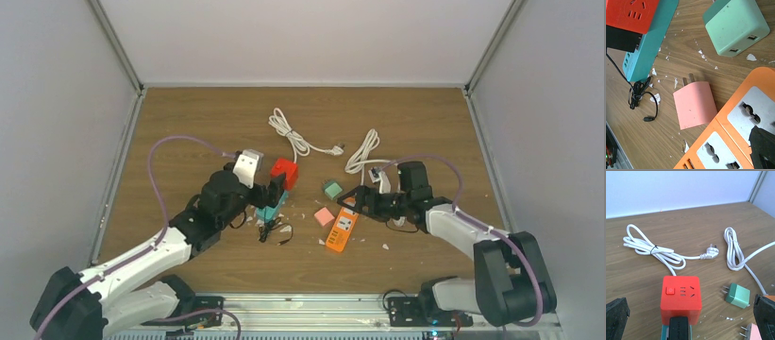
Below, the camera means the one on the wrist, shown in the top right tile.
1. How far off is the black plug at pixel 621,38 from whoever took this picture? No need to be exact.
About 22 centimetres
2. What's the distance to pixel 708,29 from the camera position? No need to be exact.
About 15 centimetres
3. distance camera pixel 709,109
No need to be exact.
About 16 centimetres
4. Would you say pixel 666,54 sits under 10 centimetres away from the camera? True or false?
False
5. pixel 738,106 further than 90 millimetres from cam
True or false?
True
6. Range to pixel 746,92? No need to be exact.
About 12 centimetres
